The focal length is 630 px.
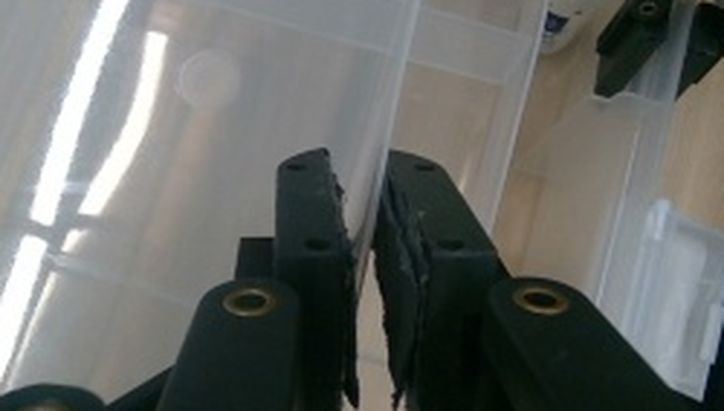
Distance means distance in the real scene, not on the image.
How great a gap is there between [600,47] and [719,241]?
78mm

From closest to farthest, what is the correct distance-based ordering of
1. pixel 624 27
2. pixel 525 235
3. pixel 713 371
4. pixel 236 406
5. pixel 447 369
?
pixel 236 406 → pixel 447 369 → pixel 624 27 → pixel 525 235 → pixel 713 371

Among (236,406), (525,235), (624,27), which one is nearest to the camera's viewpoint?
(236,406)

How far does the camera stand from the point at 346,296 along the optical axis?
8.5cm

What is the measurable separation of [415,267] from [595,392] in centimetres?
3.3

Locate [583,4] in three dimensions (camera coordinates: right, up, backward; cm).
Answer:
(8.9, 8.1, -26.2)

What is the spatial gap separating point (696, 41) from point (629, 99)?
0.084 feet

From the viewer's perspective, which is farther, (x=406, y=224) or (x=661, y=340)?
(x=661, y=340)

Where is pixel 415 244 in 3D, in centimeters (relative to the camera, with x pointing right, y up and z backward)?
(0.7, -0.6, -9.1)

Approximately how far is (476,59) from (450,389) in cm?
24.6

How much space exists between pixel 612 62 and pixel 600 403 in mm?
188

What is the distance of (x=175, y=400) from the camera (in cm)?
5.9

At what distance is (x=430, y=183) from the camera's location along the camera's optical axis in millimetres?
105

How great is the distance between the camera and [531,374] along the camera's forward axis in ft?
0.212

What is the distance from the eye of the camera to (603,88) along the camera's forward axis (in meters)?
0.232

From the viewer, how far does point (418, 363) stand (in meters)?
0.085

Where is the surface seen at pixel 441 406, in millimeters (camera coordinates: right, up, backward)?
(11, -28, -87)

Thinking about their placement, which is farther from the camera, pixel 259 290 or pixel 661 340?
pixel 661 340

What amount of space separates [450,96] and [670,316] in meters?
0.138

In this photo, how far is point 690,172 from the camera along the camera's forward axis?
303 millimetres

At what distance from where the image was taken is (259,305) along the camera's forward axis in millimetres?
78

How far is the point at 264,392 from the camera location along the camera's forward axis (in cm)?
6.1
